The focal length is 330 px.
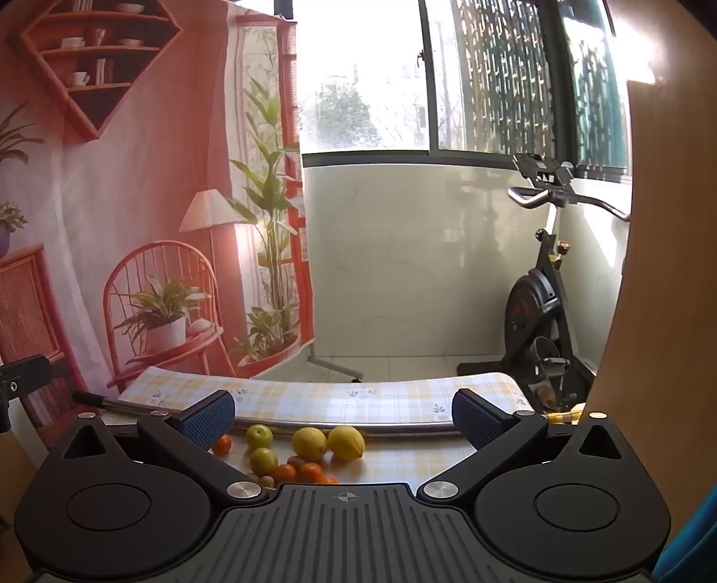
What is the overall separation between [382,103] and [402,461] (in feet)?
5.13

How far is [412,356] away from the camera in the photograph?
1.75m

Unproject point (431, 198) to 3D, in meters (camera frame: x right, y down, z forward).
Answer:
(0.414, -0.541, 1.477)

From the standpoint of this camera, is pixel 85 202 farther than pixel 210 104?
No

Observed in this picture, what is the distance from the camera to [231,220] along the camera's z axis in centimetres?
107.4

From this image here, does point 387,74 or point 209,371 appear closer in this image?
point 209,371

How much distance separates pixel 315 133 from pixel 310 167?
201 millimetres

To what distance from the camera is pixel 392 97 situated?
1393mm

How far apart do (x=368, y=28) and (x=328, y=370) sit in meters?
1.79

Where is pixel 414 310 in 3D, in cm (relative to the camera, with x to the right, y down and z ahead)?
(35.7, -1.7, 166.5)

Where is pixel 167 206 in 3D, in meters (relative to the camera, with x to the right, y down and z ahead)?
(-0.524, -0.319, 0.862)

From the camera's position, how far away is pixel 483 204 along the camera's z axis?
147.0 cm

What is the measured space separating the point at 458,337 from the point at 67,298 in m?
1.70

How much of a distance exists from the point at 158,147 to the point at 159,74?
0.791 ft

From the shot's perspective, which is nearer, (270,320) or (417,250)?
(270,320)

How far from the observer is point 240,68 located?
92.7cm

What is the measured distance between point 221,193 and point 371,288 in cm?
87.1

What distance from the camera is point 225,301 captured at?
1.12 meters

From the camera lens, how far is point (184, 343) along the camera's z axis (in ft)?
3.28

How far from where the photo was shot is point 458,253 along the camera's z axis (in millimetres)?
1557

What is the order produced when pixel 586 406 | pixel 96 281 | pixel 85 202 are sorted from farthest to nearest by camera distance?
pixel 96 281, pixel 85 202, pixel 586 406

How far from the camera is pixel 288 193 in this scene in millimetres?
1280

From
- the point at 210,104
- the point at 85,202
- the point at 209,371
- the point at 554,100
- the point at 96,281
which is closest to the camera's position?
the point at 85,202
